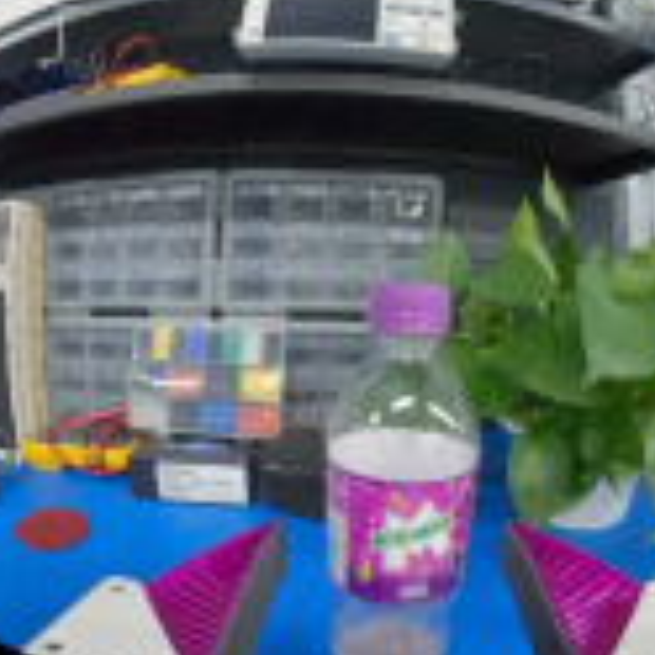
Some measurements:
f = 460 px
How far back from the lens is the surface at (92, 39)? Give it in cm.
58.7 centimetres
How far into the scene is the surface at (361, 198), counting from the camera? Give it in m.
0.561 metres
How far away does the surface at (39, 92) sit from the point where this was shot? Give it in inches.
24.1 inches
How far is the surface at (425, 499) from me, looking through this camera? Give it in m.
0.148 metres
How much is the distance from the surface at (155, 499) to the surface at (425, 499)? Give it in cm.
41.4 centimetres
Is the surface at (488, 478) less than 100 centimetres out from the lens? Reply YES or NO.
YES
